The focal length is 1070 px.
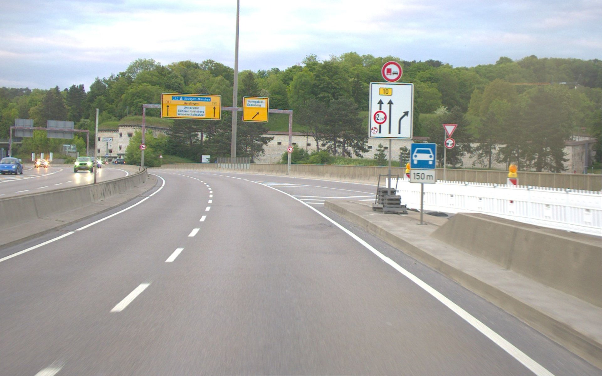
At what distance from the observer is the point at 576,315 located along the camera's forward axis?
9.94 m

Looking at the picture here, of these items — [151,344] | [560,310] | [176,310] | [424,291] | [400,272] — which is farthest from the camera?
[400,272]

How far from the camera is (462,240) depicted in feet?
60.9

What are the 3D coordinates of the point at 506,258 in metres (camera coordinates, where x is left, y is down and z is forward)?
(-2.90, 1.04, 15.05)

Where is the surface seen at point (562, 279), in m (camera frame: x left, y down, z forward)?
(-2.97, 1.07, 12.13)

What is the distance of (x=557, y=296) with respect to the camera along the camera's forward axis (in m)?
11.4

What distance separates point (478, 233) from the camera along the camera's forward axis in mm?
17231

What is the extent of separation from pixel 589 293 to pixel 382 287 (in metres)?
3.54

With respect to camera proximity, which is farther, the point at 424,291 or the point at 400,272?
the point at 400,272

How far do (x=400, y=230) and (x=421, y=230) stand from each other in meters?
0.46

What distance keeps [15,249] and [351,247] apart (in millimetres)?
6328

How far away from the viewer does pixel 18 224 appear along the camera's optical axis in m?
24.0

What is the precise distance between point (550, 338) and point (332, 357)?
224 cm

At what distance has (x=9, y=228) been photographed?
22.7 m

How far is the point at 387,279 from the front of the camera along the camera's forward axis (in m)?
14.9

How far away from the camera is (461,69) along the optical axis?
30.3 meters

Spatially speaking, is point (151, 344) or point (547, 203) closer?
point (151, 344)

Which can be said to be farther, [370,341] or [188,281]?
[188,281]

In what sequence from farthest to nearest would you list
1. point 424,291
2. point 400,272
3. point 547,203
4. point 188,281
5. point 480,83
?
point 480,83 → point 547,203 → point 400,272 → point 188,281 → point 424,291

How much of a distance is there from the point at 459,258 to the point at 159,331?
22.9 feet

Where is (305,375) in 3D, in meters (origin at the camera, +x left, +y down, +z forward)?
(-0.05, 1.42, 8.02)

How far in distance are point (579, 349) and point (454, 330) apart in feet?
4.94

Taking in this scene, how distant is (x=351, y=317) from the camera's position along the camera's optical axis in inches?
436
